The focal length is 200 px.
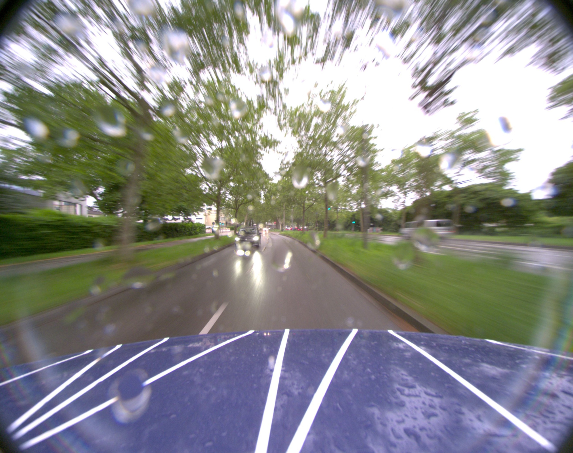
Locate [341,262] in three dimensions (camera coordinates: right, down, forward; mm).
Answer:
(1961, 1209, 7298)

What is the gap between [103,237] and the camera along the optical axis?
17.4 meters

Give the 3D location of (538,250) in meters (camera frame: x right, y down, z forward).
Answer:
(13.24, 1.15, 10.60)

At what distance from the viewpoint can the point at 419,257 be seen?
20.1 ft

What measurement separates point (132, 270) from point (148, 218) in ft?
61.0

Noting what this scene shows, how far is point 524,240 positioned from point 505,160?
21.5 ft

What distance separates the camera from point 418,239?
6.11 metres

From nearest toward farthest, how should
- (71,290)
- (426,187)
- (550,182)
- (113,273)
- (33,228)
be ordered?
1. (71,290)
2. (426,187)
3. (113,273)
4. (33,228)
5. (550,182)

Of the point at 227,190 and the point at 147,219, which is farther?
the point at 227,190

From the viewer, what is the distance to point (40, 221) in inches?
512

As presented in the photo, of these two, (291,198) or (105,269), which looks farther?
(291,198)

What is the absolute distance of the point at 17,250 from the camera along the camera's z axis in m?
11.5

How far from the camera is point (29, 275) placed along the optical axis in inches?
236

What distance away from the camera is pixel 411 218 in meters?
37.7

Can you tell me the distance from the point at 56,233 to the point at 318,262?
1789 centimetres

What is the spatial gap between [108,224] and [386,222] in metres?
47.1

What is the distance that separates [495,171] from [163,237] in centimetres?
3580

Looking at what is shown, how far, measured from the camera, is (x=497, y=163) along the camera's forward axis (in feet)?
51.4

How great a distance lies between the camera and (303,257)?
9796 millimetres

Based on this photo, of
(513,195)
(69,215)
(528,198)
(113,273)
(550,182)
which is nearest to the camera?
(113,273)

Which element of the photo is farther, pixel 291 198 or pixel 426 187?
pixel 291 198

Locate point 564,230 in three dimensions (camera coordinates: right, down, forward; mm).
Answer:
(27752, 202, 20207)

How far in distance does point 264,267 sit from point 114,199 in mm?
21280
